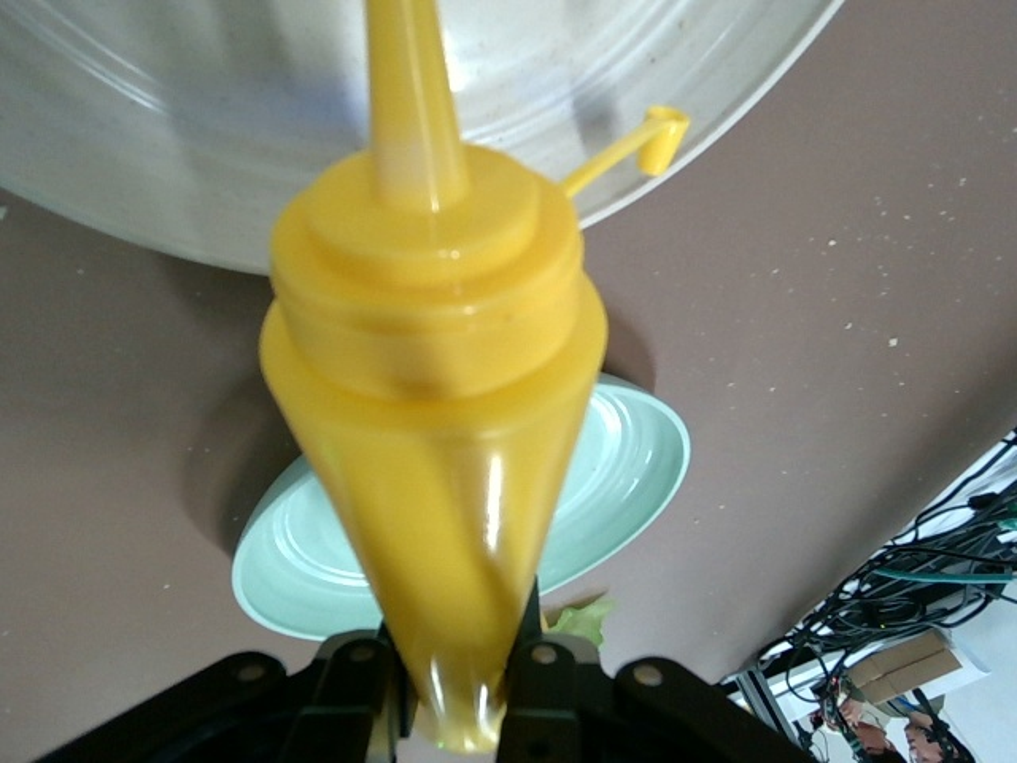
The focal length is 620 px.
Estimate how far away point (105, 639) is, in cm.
28.4
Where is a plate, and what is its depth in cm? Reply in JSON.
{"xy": [164, 123], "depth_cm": 11.8}
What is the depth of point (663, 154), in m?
0.143
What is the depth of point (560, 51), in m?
0.138
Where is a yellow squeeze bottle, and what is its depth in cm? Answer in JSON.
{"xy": [436, 329], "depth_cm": 6.1}
